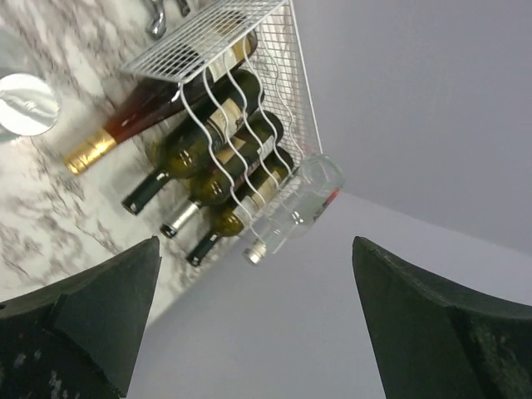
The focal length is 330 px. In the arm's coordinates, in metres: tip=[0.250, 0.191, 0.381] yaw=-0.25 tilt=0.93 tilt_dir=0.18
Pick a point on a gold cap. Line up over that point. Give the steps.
Gold cap: pixel (100, 143)
Going straight down, the gripper lands at: (2, 116)
Gap right in the image ≈ 0.076 m
Gap up in the image ≈ -0.044 m
Image right, in the arm's axes = (cos(yaw), sin(yaw)) = (cos(-0.25), sin(-0.25)) = (0.969, -0.247)
Image up, in the arm's axes = (-sin(yaw), cos(yaw)) = (0.247, 0.969)
Move = gap right · image right + gap up · image up = 0.076 · (0.969, -0.247) + (-0.044) · (0.247, 0.969) = (0.063, -0.061) m
New position = tip + move = (0.250, 0.191) + (0.063, -0.061) = (0.313, 0.130) m
Distance to move = √(0.063² + (-0.061)²) = 0.088 m
Lined up before moving (within 0.02 m)? 0.088 ≥ 0.02, so no
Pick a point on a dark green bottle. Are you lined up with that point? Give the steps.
Dark green bottle: pixel (184, 154)
Going straight down, the gripper lands at: (2, 116)
Gap right in the image ≈ 0.180 m
Gap up in the image ≈ -0.085 m
Image right, in the arm's axes = (cos(yaw), sin(yaw)) = (cos(-0.25), sin(-0.25)) = (0.969, -0.247)
Image up, in the arm's axes = (-sin(yaw), cos(yaw)) = (0.247, 0.969)
Move = gap right · image right + gap up · image up = 0.180 · (0.969, -0.247) + (-0.085) · (0.247, 0.969) = (0.153, -0.127) m
New position = tip + move = (0.250, 0.191) + (0.153, -0.127) = (0.403, 0.064) m
Distance to move = √(0.153² + (-0.127)²) = 0.199 m
Lined up (within 0.02 m)? 0.199 ≥ 0.02, so no
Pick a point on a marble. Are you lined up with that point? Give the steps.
Marble: pixel (65, 224)
Going straight down, the gripper lands at: (2, 116)
Gap right in the image ≈ 0.018 m
Gap up in the image ≈ -0.153 m
Image right, in the arm's axes = (cos(yaw), sin(yaw)) = (cos(-0.25), sin(-0.25)) = (0.969, -0.247)
Image up, in the arm's axes = (-sin(yaw), cos(yaw)) = (0.247, 0.969)
Move = gap right · image right + gap up · image up = 0.018 · (0.969, -0.247) + (-0.153) · (0.247, 0.969) = (-0.020, -0.153) m
New position = tip + move = (0.250, 0.191) + (-0.020, -0.153) = (0.230, 0.038) m
Distance to move = √((-0.020)² + (-0.153)²) = 0.154 m
Lined up (within 0.02 m)? 0.154 ≥ 0.02, so no
